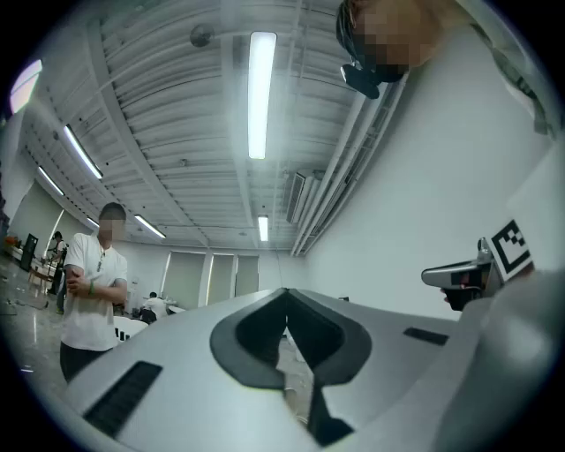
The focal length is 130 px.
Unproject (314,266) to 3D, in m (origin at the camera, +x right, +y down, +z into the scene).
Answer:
(0.788, 1.102, 3.423)

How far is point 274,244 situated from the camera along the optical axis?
4.297 meters

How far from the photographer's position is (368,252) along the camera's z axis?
4.999ft

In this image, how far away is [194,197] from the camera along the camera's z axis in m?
2.317

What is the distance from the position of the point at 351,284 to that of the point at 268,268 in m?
2.843

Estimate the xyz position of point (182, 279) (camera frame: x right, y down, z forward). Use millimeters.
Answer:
(-3427, 1825, 3634)

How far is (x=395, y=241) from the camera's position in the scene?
3.687ft

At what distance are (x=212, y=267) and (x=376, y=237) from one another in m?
4.515

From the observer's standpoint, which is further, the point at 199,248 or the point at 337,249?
the point at 199,248

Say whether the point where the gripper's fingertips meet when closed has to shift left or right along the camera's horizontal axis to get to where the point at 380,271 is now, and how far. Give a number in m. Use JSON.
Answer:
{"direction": "right", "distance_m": 1.072}

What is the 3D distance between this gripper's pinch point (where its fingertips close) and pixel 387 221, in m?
1.584

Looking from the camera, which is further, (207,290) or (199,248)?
(199,248)

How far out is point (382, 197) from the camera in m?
1.307

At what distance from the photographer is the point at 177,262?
3.862 m

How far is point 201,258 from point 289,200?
3.752 metres

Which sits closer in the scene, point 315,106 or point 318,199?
point 315,106

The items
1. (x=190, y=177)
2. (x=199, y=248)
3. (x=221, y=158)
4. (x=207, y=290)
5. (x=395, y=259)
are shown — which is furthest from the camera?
(x=199, y=248)

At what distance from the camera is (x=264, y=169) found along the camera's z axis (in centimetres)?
191.5

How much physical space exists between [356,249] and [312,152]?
1.515 meters

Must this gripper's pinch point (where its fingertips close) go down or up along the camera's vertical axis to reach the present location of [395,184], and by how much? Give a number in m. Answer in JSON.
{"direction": "up", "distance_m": 0.467}

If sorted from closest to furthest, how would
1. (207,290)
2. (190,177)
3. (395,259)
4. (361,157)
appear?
(395,259) < (361,157) < (190,177) < (207,290)

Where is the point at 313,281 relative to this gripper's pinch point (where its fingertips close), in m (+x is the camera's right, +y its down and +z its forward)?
(0.770, 1.476, 3.309)

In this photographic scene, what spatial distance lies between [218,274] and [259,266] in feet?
4.471

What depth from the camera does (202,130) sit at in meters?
1.297

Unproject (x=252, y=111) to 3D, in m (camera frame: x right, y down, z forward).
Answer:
(-0.281, -0.991, 0.946)

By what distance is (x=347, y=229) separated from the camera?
2052mm

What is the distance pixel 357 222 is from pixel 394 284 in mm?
972
